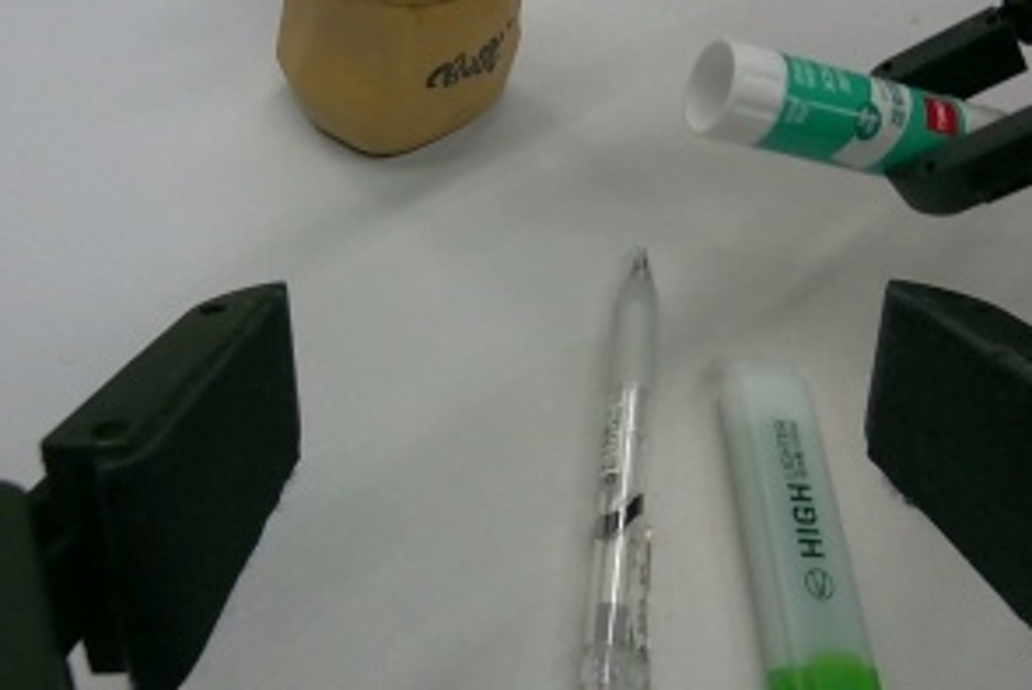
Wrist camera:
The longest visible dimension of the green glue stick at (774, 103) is 7 centimetres.
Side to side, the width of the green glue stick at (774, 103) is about 2 centimetres.
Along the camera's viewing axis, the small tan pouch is 22 centimetres out.
